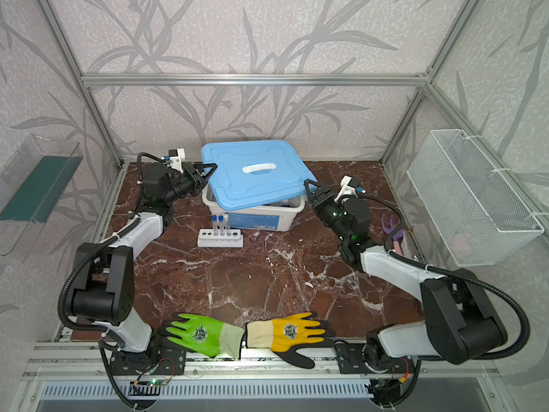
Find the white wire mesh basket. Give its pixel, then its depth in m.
(477, 213), 0.650 m
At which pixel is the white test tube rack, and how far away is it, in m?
(208, 238), 0.967 m
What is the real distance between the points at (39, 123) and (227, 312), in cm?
78.9
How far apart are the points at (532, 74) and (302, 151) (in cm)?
72.8
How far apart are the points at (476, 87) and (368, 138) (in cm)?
43.5
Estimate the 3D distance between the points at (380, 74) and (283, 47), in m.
0.36
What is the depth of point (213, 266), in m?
0.94
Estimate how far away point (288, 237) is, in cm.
100.8
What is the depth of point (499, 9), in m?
0.73
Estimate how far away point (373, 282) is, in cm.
89.8
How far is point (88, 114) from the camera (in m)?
1.05
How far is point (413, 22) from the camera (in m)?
0.86
